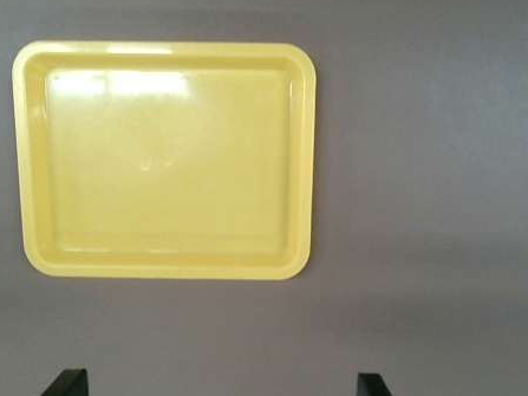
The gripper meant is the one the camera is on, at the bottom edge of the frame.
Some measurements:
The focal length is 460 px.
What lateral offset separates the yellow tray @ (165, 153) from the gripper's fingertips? I'd say 9.3 centimetres to the left.
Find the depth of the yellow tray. 54.1 centimetres, roughly.
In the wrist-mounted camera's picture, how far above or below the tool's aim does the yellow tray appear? Just 8.8 centimetres up.
